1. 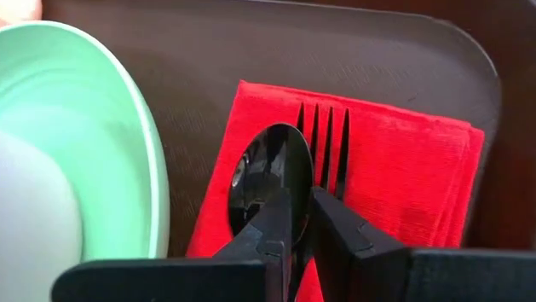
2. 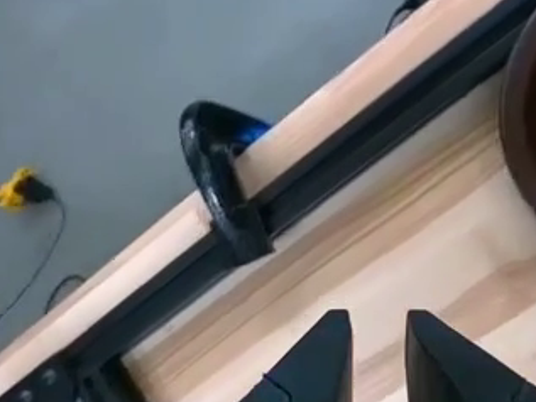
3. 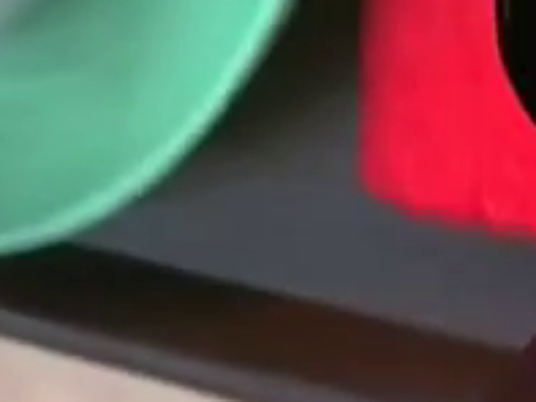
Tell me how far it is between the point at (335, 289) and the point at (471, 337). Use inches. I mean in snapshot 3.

1.4 inches

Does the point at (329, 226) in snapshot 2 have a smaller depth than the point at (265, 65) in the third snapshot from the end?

No

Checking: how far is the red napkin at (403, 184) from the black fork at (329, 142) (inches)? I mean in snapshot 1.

1.4 inches

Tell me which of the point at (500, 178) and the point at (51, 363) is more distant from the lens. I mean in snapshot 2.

The point at (51, 363)

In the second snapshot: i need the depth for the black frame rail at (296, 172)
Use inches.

10.1 inches

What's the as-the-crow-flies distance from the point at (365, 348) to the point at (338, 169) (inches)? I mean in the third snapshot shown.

1.7 inches

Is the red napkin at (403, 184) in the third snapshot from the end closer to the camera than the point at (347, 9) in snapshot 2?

Yes

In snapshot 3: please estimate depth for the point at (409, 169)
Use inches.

7.1 inches

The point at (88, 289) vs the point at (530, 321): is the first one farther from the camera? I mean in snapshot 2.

Yes

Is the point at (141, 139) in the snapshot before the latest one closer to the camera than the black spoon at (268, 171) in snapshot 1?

No

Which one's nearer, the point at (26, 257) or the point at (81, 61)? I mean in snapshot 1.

The point at (26, 257)

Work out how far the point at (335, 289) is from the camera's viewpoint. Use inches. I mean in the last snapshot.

8.7 inches

